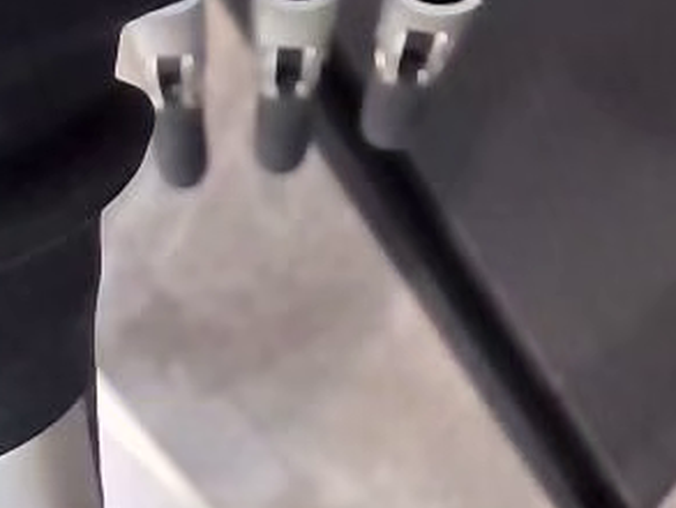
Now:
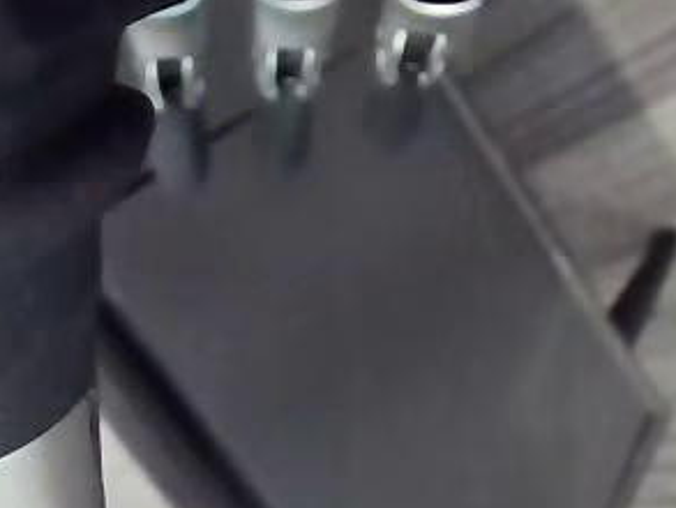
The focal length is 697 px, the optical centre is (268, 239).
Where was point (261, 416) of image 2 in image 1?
[454, 146]
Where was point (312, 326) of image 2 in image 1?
[515, 56]
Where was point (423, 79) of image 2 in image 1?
on the gripper
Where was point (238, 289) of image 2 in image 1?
hidden
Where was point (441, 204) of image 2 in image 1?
out of view
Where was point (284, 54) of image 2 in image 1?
on the gripper
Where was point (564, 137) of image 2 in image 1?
out of view
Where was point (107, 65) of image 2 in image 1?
on the gripper
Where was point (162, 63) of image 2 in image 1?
on the gripper
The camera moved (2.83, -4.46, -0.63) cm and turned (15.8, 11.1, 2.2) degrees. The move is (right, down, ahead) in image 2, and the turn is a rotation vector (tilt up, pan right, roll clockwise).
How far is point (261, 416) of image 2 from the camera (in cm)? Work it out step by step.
Match in image 1: (454, 146)
Lens distortion: small
With the camera's turn undone = (454, 146) rotated by (-15.8, -11.1, -2.2) degrees = (314, 336)
Shift in y = 336 − 416 = -80 px
Pixels from centre = 336 − 239 = 97 px
Depth = (focal length × move down − pixels from centre × move ahead) ÷ shift = (697 × (-4.46) − 97 × (-0.63)) ÷ (-80) = (-3108.62 − (-61.11)) ÷ (-80) = -3047.51 ÷ (-80) = 38.1 cm
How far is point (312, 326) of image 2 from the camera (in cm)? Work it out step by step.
Match in image 1: (515, 56)
Lens distortion: small
With the camera's turn undone = (515, 56) rotated by (-15.8, -11.1, -2.2) degrees = (362, 250)
Shift in y = 250 − 326 = -76 px
Pixels from centre = 250 − 239 = 11 px
Depth = (focal length × move down − pixels from centre × move ahead) ÷ shift = (697 × (-4.46) − 11 × (-0.63)) ÷ (-76) = (-3108.62 − (-6.93)) ÷ (-76) = -3101.69 ÷ (-76) = 40.8 cm
